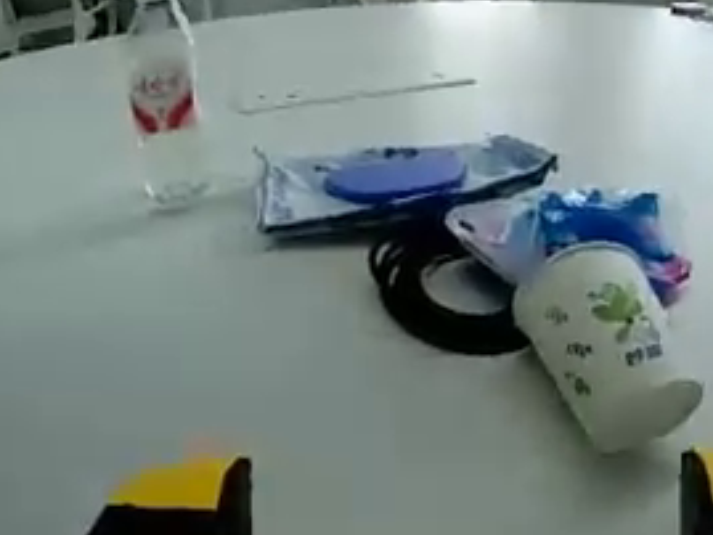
the paper cup located at (x=613, y=348) observed depth (cm): 20.7
pixel (x=706, y=335) observed depth (cm): 27.7
the blue tissue pack located at (x=587, y=226) observed depth (cm): 31.2
the blue disc located at (x=398, y=178) observed depth (cm): 40.4
the round white table located at (x=263, y=459) observed depth (cm): 23.5
the white power strip located at (x=351, y=88) observed depth (cm): 64.2
pixel (x=518, y=515) distance from viewpoint (cm): 20.4
